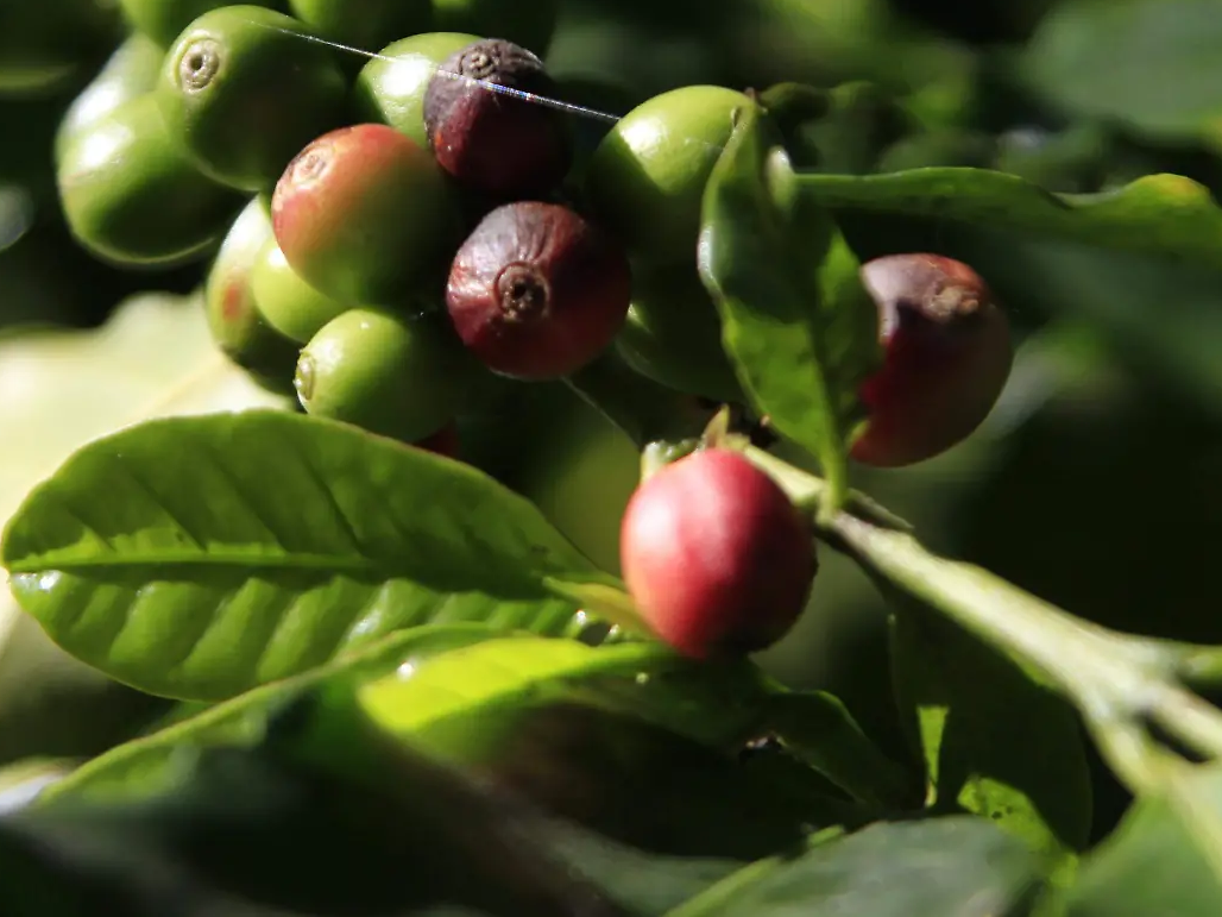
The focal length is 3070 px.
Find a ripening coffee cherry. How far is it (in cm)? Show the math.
Pixel: (930, 359)
Endpoints: (912, 462), (948, 258)
Apparent span = √((948 − 912)² + (462 − 258)²) = 207 px
Physical span ≈ 1.3 cm
Depth = focal length × physical span ÷ apparent span = 3070 × 1.3 ÷ 207 = 19.3 cm
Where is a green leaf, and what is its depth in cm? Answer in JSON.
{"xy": [1215, 236], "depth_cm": 20.0}
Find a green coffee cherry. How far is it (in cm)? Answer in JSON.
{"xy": [1, 10], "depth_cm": 24.2}
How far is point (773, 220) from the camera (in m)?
0.176
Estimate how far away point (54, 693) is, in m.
0.250
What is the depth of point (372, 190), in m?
0.192
